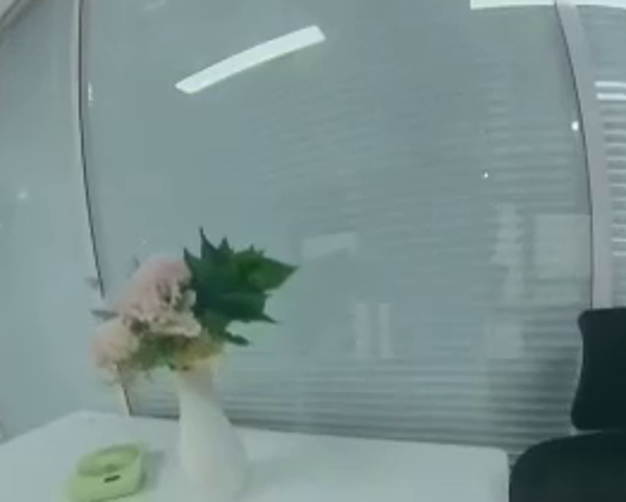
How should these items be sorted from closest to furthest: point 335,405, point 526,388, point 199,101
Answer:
point 526,388, point 335,405, point 199,101

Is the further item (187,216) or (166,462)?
(187,216)

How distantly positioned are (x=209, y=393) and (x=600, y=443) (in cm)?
50.9

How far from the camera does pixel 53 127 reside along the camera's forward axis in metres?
0.951

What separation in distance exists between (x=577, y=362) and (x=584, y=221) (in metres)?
0.221

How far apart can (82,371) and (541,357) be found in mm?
1140

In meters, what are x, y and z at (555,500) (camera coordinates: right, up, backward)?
(0.281, -0.257, -0.289)

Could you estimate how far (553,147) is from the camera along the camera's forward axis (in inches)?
20.39

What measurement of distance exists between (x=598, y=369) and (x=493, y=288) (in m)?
0.214

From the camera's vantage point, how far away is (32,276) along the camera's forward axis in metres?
1.011

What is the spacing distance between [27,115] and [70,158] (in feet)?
1.054

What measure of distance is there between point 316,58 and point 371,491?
0.713 m

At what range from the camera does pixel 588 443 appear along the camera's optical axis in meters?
0.328

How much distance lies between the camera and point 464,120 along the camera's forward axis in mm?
570

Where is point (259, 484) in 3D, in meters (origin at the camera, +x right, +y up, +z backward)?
(-0.082, -0.329, -0.442)

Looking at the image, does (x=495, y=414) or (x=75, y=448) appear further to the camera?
(x=75, y=448)

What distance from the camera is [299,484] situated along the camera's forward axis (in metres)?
0.433

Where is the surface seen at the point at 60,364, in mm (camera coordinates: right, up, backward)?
(-794, -298, -964)

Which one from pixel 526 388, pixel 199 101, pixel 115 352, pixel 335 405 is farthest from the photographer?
pixel 199 101

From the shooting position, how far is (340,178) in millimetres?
643

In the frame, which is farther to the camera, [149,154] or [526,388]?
[149,154]

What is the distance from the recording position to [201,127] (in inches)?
29.63

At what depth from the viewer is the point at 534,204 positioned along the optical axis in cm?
52.6
